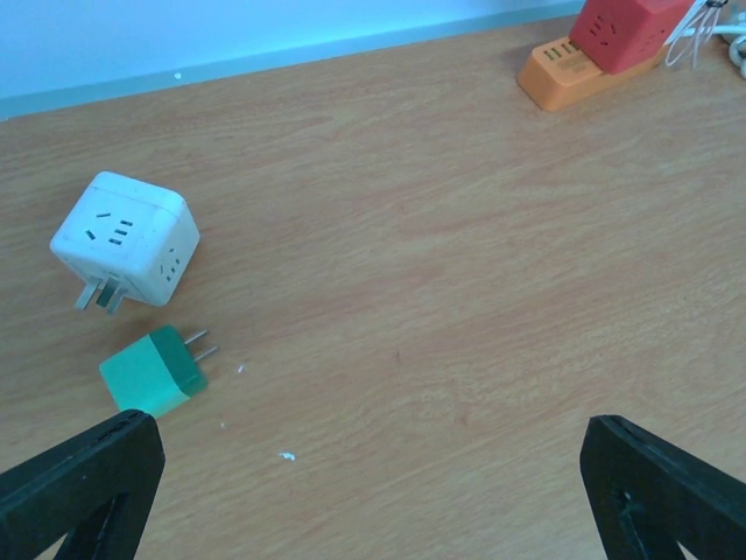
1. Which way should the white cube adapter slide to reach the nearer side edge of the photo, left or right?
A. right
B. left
B
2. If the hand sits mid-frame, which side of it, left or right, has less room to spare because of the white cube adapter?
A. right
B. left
B
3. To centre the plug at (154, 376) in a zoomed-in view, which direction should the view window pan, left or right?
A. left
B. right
A
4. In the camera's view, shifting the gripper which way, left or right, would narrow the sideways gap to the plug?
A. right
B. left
B
